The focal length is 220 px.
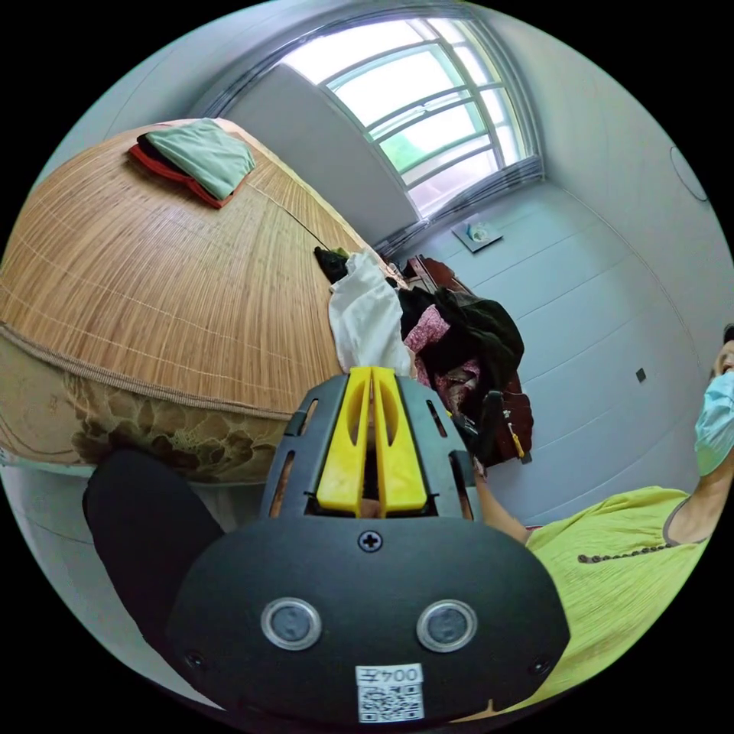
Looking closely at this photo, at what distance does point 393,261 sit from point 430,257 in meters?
0.498

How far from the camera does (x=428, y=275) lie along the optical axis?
7.583 feet

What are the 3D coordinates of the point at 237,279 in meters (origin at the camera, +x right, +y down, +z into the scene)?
(-0.261, -0.187, 0.353)

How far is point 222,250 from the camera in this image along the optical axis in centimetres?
34.3

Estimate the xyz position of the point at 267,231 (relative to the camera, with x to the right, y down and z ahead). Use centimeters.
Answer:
(-30.6, -42.5, 51.5)

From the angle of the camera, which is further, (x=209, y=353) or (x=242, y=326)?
(x=242, y=326)

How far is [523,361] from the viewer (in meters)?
1.744

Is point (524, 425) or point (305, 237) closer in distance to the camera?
point (305, 237)

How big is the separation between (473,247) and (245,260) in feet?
8.826

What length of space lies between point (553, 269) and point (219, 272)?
2.739 m

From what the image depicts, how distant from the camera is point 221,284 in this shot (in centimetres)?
31.4

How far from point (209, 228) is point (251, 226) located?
0.528 ft

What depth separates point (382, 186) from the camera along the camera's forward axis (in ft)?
6.209

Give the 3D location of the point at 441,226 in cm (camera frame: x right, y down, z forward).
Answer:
(96.2, -200.7, 243.9)

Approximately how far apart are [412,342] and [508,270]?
1.928 metres

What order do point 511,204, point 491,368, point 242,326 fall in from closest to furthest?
point 242,326 < point 491,368 < point 511,204

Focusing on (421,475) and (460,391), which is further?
(460,391)

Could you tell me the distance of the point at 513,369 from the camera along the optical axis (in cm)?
96.8

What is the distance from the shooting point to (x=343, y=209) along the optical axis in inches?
81.41

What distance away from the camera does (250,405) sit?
280mm

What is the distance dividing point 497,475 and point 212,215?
95.70 inches

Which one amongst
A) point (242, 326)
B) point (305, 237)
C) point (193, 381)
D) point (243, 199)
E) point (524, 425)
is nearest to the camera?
point (193, 381)

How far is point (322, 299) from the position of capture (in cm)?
61.1
